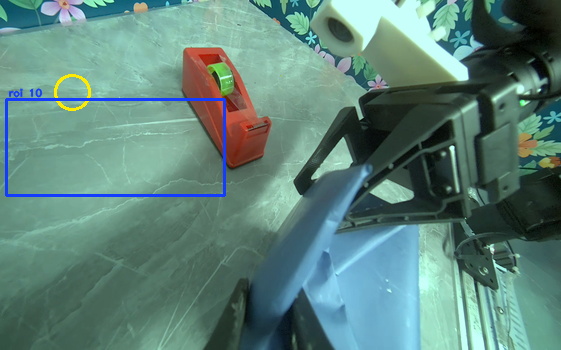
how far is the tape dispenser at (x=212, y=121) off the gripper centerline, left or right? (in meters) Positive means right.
-0.073
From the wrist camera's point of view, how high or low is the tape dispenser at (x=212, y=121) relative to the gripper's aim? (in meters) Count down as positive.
-0.032
